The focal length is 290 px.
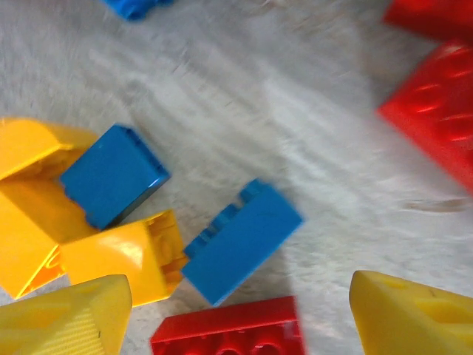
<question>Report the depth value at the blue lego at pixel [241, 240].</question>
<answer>0.113 metres</answer>
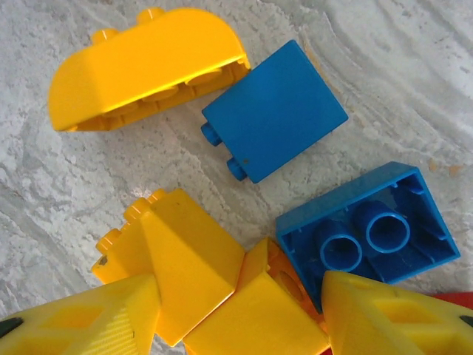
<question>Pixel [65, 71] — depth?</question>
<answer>0.085 metres</answer>
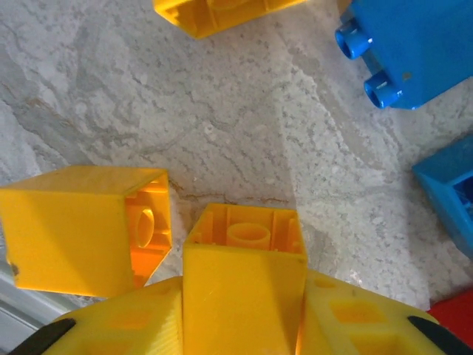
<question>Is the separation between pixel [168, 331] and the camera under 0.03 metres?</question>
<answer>no</answer>
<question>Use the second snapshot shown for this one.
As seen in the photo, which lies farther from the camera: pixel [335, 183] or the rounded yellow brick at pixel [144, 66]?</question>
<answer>pixel [335, 183]</answer>
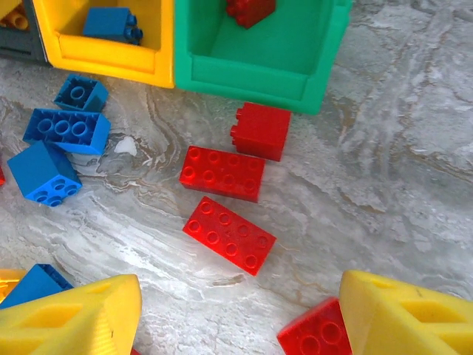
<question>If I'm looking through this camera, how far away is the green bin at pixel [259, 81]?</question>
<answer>0.226 metres</answer>
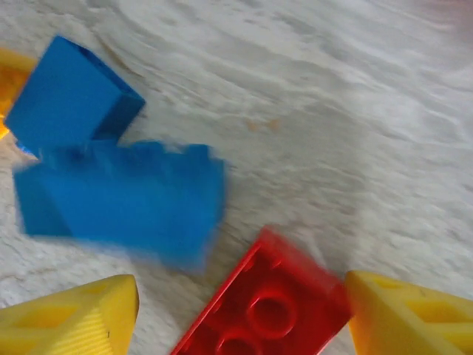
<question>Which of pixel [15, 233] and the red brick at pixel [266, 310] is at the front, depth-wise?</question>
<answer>the red brick at pixel [266, 310]</answer>
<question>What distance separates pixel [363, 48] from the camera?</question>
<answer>0.089 metres</answer>
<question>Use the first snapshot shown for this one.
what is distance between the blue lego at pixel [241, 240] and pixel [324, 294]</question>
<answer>0.053 metres</answer>
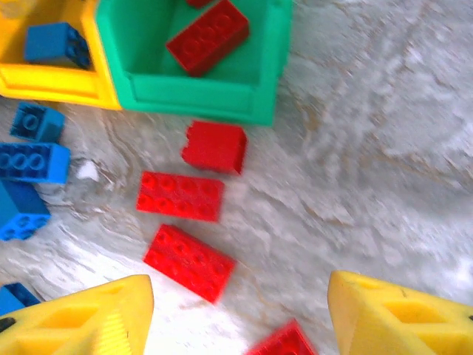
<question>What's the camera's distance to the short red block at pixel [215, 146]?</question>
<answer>0.207 metres</answer>
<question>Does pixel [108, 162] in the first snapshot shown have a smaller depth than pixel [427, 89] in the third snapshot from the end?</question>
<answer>yes</answer>
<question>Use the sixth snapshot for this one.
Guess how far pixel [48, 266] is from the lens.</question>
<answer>0.248 metres</answer>
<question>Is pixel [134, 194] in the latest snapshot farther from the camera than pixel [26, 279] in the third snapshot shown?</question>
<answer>yes</answer>
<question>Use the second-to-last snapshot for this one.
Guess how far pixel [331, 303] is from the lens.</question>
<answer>0.083 metres</answer>
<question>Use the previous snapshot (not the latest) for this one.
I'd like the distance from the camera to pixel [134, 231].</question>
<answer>0.076 metres</answer>
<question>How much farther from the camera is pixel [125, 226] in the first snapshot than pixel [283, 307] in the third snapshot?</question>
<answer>0.040 metres</answer>
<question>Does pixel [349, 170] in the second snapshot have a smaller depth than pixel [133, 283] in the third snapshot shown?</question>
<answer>no</answer>
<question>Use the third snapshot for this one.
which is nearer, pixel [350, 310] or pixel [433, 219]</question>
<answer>pixel [350, 310]</answer>
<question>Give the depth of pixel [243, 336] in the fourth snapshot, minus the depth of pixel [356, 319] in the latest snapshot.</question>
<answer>0.134 metres</answer>
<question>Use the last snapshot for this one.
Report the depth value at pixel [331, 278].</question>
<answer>0.091 metres</answer>
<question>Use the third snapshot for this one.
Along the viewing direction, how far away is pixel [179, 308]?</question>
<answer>0.075 metres</answer>
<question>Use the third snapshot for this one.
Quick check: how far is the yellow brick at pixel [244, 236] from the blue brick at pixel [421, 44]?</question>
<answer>0.068 metres</answer>
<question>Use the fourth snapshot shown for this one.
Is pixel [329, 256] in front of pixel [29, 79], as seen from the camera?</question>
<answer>yes</answer>
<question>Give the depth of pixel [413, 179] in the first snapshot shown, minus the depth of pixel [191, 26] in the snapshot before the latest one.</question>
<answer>0.026 metres</answer>
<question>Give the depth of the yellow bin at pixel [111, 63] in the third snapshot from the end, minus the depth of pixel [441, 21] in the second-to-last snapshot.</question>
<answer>0.162 metres</answer>
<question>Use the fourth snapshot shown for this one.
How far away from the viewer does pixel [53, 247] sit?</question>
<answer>0.238 metres</answer>
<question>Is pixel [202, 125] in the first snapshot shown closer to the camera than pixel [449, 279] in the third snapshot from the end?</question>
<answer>yes</answer>
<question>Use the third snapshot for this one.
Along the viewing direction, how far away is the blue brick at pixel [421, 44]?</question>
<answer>0.069 metres</answer>
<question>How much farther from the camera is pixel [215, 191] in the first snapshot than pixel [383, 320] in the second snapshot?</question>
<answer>0.076 metres</answer>
